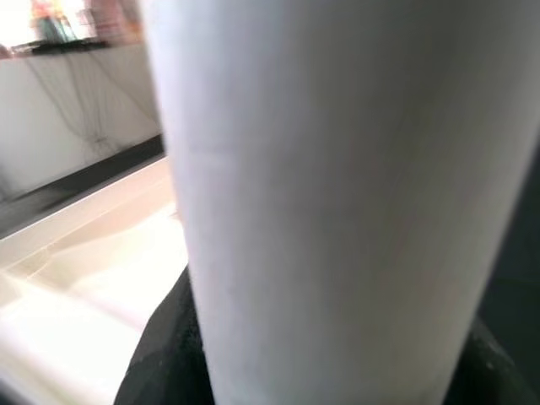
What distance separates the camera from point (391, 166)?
0.147ft

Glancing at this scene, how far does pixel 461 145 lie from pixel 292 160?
2.3 cm

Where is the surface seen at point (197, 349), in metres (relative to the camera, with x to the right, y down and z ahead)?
(-0.014, 0.028, 0.064)

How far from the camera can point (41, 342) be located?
0.215 metres

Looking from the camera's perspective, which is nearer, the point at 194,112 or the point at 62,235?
the point at 194,112

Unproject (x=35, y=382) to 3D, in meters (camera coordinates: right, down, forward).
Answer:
(-0.131, 0.103, 0.192)

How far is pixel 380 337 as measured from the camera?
2.27 inches

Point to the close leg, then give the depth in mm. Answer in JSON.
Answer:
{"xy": [321, 202], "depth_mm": 47}

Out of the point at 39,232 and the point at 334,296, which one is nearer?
the point at 334,296

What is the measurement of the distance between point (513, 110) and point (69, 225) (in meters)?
0.362

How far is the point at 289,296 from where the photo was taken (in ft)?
0.178

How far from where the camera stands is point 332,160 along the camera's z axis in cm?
4.5

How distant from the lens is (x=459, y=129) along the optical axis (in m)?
0.044

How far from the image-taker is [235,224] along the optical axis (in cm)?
5.1

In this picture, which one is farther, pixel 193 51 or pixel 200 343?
pixel 200 343

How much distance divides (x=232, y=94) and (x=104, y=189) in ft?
1.264

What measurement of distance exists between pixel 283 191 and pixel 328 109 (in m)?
0.013

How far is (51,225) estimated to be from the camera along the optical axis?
12.82 inches
